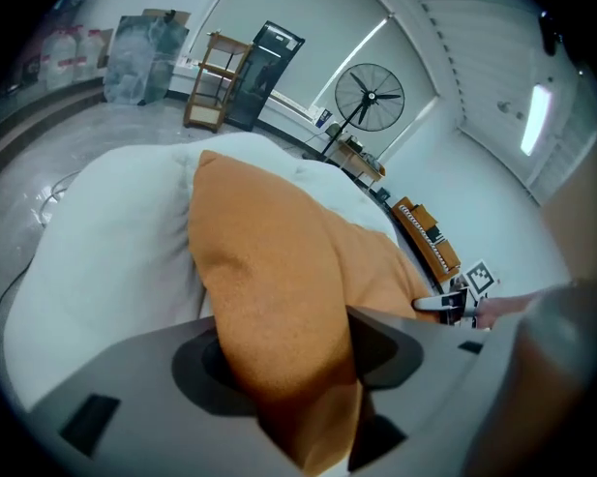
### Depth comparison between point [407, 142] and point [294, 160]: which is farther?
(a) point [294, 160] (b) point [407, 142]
b

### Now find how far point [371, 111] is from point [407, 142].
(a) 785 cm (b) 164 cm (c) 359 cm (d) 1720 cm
b

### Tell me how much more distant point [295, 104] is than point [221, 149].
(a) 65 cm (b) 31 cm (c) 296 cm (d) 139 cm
d

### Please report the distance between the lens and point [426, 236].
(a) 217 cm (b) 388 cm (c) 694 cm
a

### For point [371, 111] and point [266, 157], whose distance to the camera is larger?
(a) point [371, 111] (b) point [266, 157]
a

